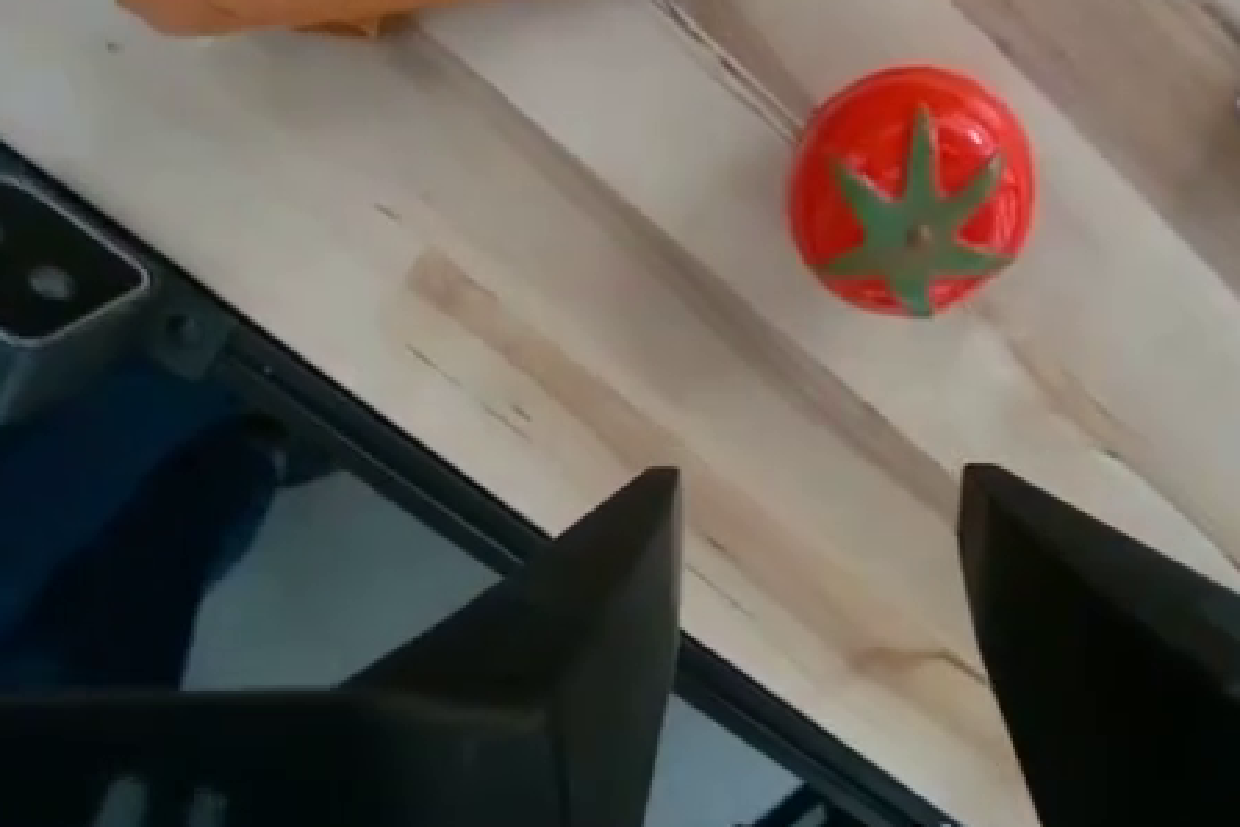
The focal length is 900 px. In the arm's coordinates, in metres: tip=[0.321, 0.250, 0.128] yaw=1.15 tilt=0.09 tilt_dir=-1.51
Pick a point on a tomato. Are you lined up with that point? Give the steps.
Tomato: pixel (911, 170)
Where the gripper would land: (831, 272)
Offset right in the image ≈ 0.014 m
Offset up in the image ≈ 0.023 m
Image right, in the arm's axes = (cos(yaw), sin(yaw)) = (cos(1.15), sin(1.15)) = (0.408, 0.913)
Image up, in the arm's axes = (-sin(yaw), cos(yaw)) = (-0.913, 0.408)
Move = offset right * image right + offset up * image up = 0.014 * (0.408, 0.913) + 0.023 * (-0.913, 0.408) = (-0.015, 0.022) m
New position = tip + move = (0.321, 0.250) + (-0.015, 0.022) = (0.306, 0.272) m
Distance to move = sqrt((-0.015)^2 + 0.022^2) = 0.027 m
Lined up (within 0.02 m)? 0.027 >= 0.02, so no
